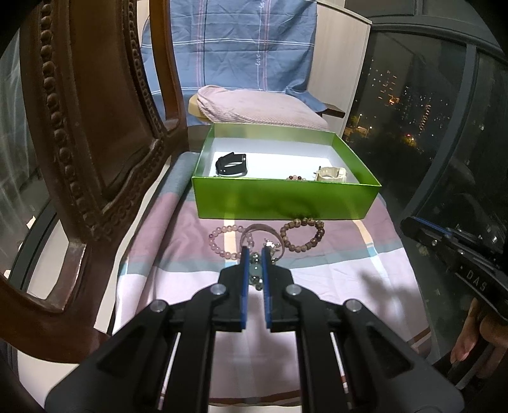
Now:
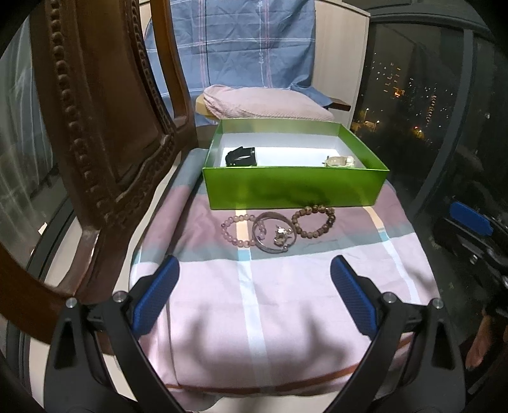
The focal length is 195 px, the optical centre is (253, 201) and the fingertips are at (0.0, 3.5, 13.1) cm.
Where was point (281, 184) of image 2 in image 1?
[271, 195]
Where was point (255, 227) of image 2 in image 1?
[242, 239]
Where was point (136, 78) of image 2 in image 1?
[127, 79]
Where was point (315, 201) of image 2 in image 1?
[304, 214]
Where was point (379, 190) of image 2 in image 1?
[370, 205]
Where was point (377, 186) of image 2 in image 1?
[368, 201]
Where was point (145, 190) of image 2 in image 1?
[132, 199]
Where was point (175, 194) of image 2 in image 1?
[163, 203]
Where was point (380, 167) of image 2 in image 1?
[372, 183]
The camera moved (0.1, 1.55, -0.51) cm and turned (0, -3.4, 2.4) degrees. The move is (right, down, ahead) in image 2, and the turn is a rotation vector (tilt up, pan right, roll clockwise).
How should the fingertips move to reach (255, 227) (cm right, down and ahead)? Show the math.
Same point in image 1: (242, 239)
Lens distortion: small
Corrected for the turn = (242, 239) rotated by (0, 3.4, -2.4) degrees = (255, 239)
Parallax in y = 239 - 227 = 12 px
Pixels from centre = 239 - 201 = 38 px
Depth = (focal length * move down - pixels from centre * move ahead) / parallax = (195 * 1.55 - 38 * (-0.51)) / 12 = (302.25 - (-19.38)) / 12 = 321.63 / 12 = 26.8 cm
Right of the camera = (x - centre x) * depth / focal length = (255 - 253) * 26.8 / 195 = 0.3 cm
Down from the camera = (y - centre y) * depth / focal length = (227 - 201) * 26.8 / 195 = 3.6 cm
From the fingertips = (right, down, depth) - fingertips = (0.3, 3.6, 26.8) - (0.0, 3.5, 13.1) = (0.3, 0.1, 13.7) cm
Between the fingers? no
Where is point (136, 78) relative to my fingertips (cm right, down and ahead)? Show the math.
Same point in image 1: (127, 79)
Lens distortion: too large to triangulate
Estimated depth ~ 17.1 cm
Right of the camera ~ -14.4 cm
Down from the camera ~ -15.0 cm
From the fingertips = (right, down, depth) - fingertips = (-14.4, -15.0, 17.1) - (0.0, 3.5, 13.1) = (-14.4, -18.5, 4.0) cm
Between the fingers? no
